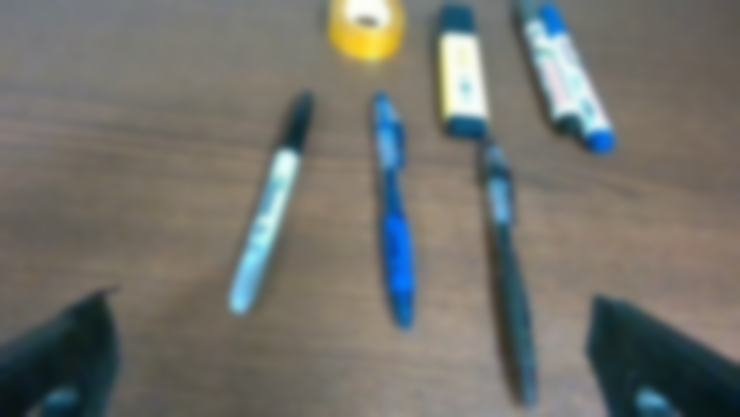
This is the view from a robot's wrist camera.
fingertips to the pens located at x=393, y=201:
15.8 cm.
